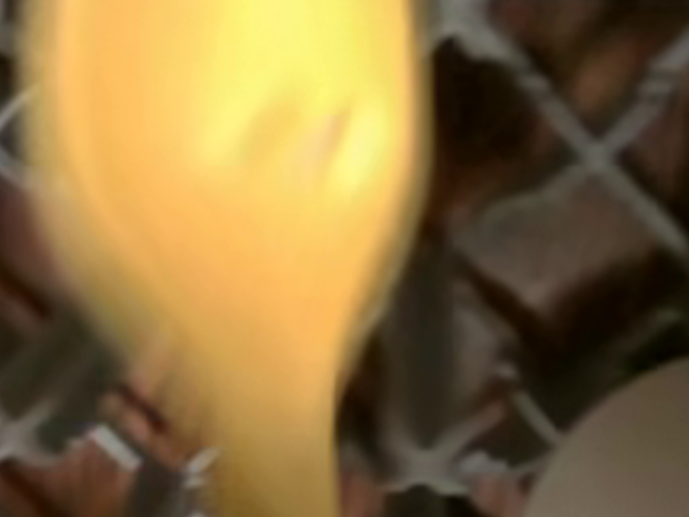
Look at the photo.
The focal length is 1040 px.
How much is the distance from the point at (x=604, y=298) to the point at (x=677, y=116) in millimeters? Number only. 38
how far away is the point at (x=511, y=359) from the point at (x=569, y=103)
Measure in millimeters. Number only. 54
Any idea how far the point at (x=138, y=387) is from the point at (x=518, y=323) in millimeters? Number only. 83
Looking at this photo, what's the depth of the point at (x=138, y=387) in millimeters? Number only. 227
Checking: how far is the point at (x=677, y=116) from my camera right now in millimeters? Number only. 201
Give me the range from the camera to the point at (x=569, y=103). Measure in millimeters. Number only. 199
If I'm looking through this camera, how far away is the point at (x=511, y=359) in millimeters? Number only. 219
